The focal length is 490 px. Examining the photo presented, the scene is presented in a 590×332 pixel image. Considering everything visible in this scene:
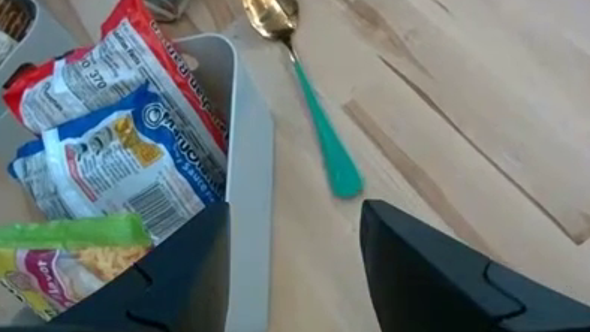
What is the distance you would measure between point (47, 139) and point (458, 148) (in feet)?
0.807

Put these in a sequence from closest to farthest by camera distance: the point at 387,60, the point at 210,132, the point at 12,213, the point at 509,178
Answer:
the point at 509,178 < the point at 210,132 < the point at 387,60 < the point at 12,213

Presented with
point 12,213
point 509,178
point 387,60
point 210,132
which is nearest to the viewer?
point 509,178

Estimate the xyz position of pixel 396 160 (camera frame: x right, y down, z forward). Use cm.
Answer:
(6.3, -0.4, 31.6)

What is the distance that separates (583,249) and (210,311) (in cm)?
25.1

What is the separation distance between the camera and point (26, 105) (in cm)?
29.2

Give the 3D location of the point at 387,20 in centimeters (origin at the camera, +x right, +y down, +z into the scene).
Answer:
(6.6, -10.5, 35.3)

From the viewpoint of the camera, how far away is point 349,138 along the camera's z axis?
33.2 centimetres

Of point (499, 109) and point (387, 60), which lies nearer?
point (499, 109)

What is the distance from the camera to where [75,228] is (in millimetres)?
230

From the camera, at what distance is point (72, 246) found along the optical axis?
0.746 feet

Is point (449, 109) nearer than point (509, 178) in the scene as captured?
No

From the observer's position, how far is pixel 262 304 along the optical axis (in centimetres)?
29.9

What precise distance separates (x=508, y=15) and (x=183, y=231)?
305mm

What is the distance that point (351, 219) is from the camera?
313mm

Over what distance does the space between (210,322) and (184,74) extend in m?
0.238

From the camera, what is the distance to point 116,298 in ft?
0.211

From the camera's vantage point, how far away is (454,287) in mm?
74

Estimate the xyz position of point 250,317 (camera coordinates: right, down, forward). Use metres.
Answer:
(-0.025, 0.085, 0.277)

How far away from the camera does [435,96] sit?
1.057 feet

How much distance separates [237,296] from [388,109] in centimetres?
15.8

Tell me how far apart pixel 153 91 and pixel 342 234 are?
0.145m

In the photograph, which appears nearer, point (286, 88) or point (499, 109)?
point (499, 109)
